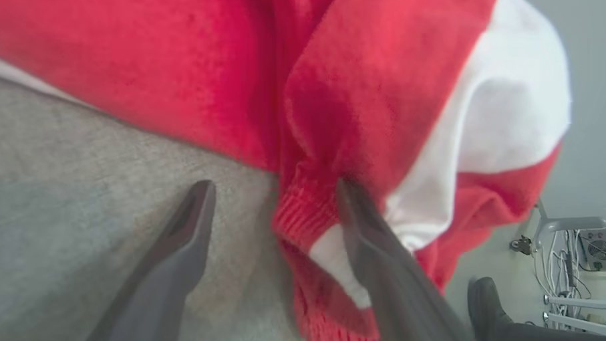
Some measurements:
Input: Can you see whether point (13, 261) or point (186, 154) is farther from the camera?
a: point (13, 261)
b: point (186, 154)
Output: b
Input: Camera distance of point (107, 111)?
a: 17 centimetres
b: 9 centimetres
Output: b
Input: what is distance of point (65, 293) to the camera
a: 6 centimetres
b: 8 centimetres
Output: b
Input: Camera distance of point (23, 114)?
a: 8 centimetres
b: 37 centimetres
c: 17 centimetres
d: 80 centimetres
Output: a
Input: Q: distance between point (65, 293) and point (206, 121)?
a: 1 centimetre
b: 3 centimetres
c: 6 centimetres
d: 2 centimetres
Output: c
